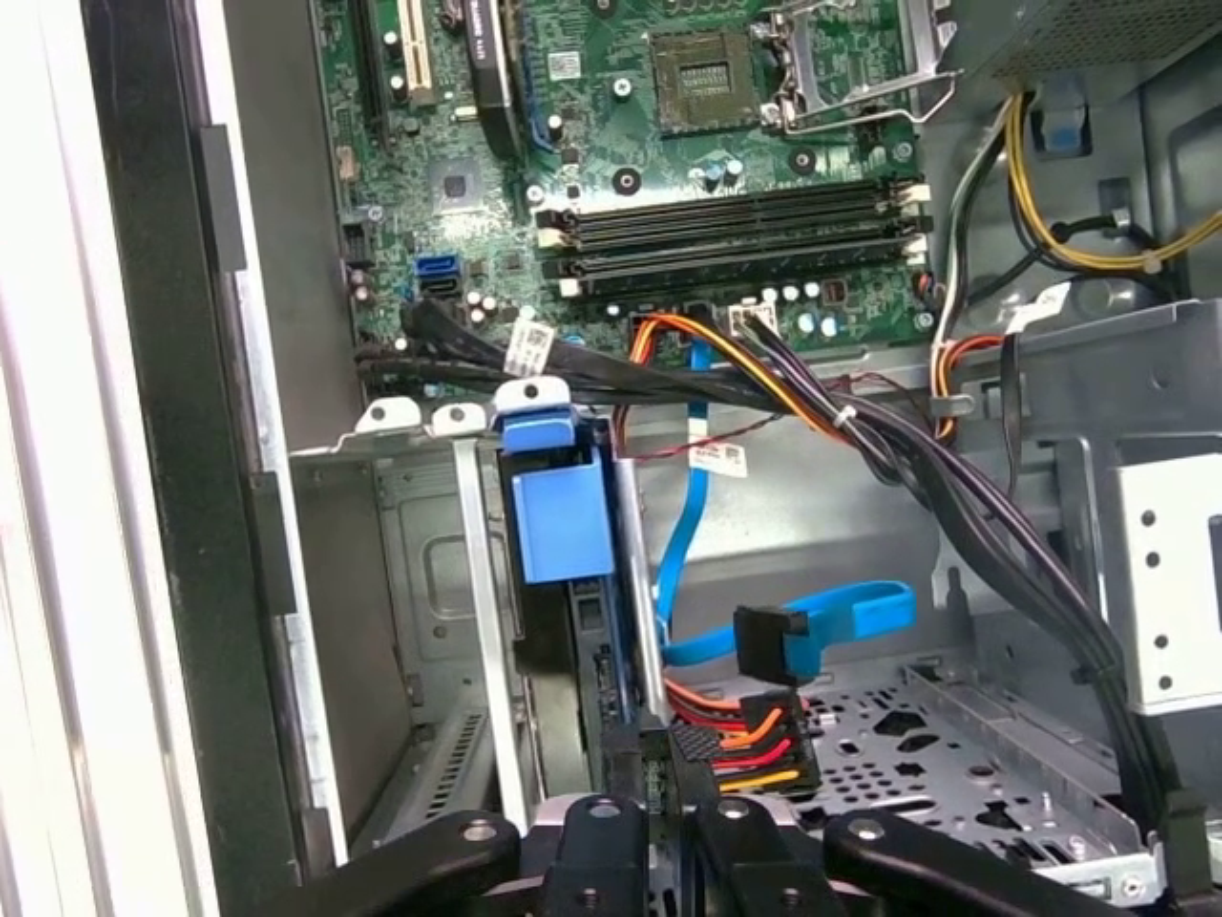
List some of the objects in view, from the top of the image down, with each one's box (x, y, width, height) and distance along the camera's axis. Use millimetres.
- green motherboard: [317, 0, 613, 353]; 319 mm
- black RAM slot: [349, 0, 41, 147]; 303 mm
- yellow cable: [1006, 103, 216, 168]; 272 mm
- black RAM slot: [573, 206, 324, 48]; 314 mm
- black RAM slot: [544, 237, 365, 59]; 295 mm
- black cable bundle: [357, 298, 418, 113]; 266 mm
- yellow cable: [651, 313, 193, 128]; 271 mm
- black cable bundle: [748, 319, 432, 512]; 226 mm
- yellow cable: [613, 321, 44, 132]; 281 mm
- yellow cable: [932, 334, 70, 105]; 306 mm

